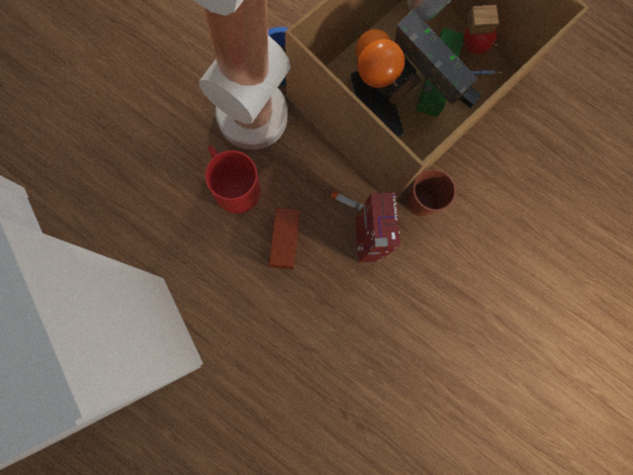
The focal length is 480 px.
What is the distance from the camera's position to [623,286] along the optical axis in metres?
0.927

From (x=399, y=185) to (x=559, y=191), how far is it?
0.360m

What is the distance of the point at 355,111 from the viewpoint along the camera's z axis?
2.484 feet

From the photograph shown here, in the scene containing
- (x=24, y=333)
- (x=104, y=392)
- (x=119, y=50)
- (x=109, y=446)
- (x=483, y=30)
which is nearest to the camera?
(x=24, y=333)

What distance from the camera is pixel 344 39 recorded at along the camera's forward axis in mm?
936

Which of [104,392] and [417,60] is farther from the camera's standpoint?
[417,60]

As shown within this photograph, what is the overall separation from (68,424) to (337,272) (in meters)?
0.593

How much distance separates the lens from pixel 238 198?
814mm

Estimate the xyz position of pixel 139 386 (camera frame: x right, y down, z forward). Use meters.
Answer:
(-0.186, 0.157, 0.504)

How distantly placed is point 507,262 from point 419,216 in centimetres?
19.2

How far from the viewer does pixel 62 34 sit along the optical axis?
3.144 feet

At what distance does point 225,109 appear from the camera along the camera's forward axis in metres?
0.814

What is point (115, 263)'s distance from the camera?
630 mm

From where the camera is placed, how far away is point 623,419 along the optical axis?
881 millimetres

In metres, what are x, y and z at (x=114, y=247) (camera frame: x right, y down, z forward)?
(-0.376, 0.019, 0.887)

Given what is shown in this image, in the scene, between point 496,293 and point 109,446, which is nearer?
point 109,446

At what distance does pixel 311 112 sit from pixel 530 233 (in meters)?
0.489
